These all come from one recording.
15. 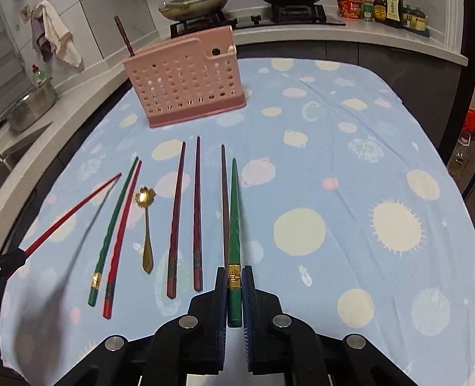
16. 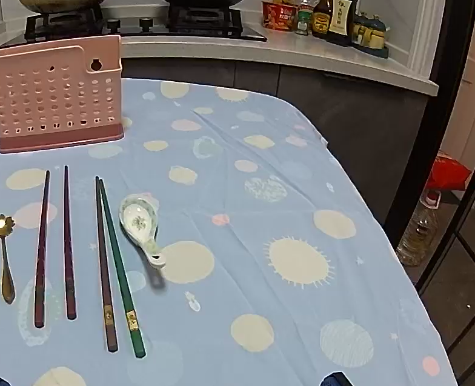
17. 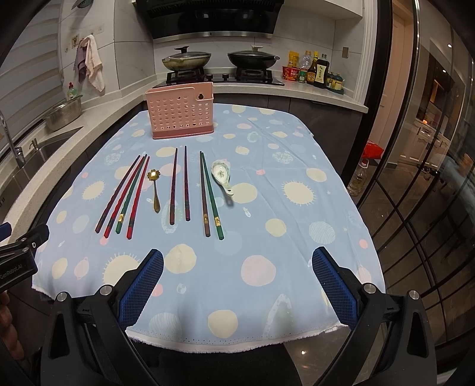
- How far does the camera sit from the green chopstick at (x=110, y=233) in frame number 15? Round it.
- The depth is 26 cm.
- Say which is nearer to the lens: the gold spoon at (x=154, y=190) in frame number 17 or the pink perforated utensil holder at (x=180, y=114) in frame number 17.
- The gold spoon is nearer the lens.
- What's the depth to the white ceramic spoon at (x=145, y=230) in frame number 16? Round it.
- Around 35 cm.
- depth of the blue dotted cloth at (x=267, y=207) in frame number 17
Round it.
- The depth is 31 cm.
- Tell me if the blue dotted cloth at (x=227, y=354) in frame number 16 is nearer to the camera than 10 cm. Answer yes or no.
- No.
